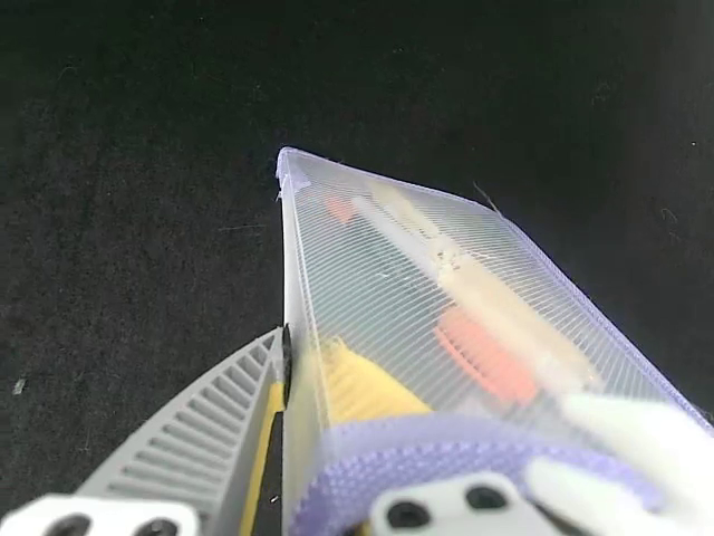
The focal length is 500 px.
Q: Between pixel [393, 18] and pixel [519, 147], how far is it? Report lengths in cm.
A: 10.8
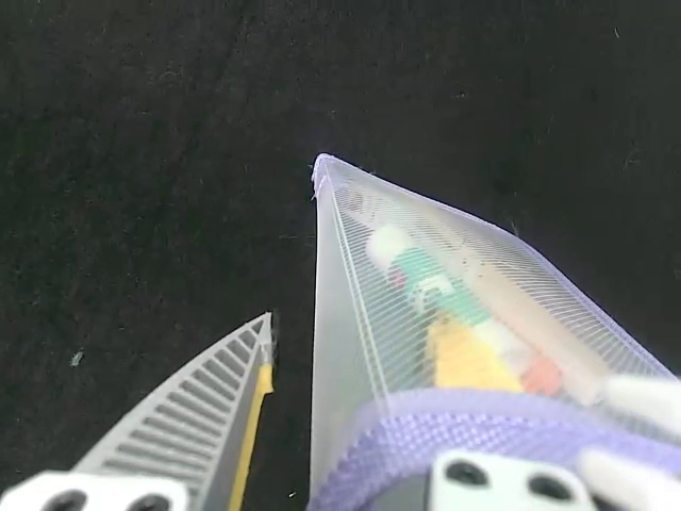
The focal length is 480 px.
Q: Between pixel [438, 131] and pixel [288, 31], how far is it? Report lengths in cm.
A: 10.7
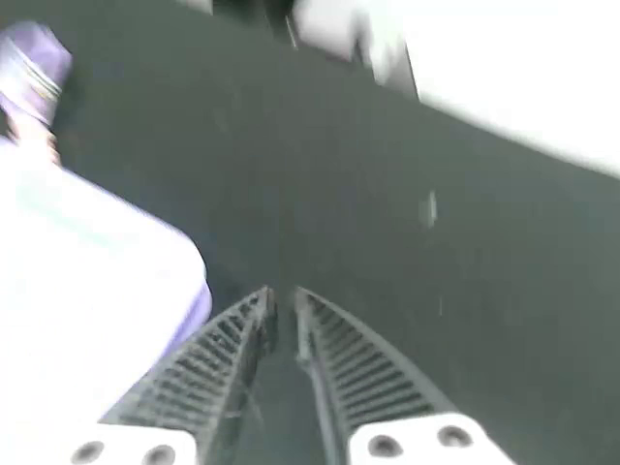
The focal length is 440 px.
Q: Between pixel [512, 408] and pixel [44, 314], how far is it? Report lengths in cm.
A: 27.3
